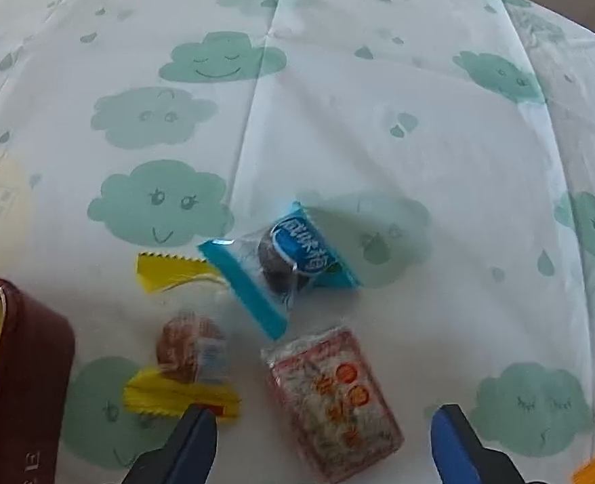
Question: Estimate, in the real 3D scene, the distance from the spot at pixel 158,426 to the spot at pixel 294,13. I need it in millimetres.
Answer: 247 millimetres

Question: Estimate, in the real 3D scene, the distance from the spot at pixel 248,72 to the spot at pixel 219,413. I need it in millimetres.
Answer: 173 millimetres

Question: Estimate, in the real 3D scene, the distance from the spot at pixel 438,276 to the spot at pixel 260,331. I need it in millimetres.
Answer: 80 millimetres

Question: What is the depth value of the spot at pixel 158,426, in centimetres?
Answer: 14.0 centimetres

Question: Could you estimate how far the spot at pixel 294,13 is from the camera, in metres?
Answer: 0.245 metres

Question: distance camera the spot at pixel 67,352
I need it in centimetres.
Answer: 14.1 centimetres

